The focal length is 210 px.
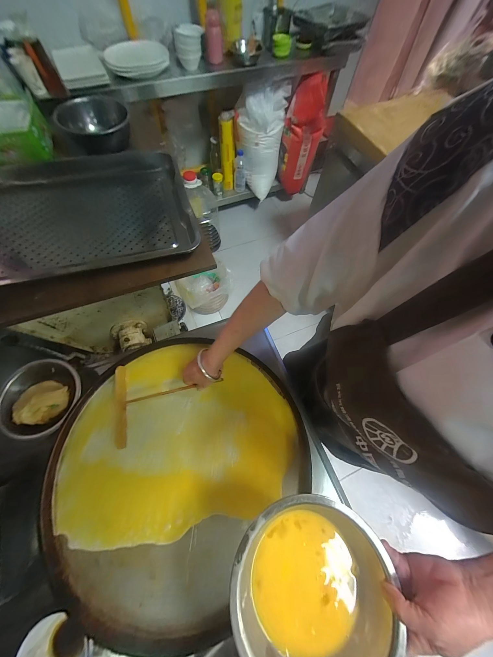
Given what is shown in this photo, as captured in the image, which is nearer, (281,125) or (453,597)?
(453,597)

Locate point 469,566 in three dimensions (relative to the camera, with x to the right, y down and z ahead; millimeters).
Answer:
(257, 273, 244)

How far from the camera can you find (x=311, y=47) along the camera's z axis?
1.207 metres

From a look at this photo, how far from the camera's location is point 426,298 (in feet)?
0.567

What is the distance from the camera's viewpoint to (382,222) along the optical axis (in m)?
0.178

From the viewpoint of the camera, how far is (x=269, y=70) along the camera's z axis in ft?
3.445

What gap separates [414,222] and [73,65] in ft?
5.065

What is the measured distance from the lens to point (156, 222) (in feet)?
1.873

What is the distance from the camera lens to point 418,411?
0.641 feet

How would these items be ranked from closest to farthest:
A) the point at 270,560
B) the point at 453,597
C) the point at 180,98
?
the point at 453,597 → the point at 270,560 → the point at 180,98

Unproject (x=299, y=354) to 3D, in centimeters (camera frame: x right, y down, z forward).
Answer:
(19.5, 9.6, 77.8)

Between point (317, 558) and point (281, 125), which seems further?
point (281, 125)

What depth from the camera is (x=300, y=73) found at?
47.63 inches

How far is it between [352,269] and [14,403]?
719 millimetres

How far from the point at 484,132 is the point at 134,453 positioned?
2.091 feet

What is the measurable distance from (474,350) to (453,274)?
5.5 cm

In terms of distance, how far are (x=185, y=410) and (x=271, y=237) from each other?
1.624 m

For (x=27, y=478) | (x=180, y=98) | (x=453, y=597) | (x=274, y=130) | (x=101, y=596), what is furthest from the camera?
(x=274, y=130)

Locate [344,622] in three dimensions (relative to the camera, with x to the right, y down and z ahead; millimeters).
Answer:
(122, 366, 264)

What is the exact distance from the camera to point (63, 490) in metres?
0.427

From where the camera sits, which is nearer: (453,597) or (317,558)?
(453,597)

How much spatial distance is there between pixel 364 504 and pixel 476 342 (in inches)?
55.42

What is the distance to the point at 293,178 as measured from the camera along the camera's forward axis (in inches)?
67.08
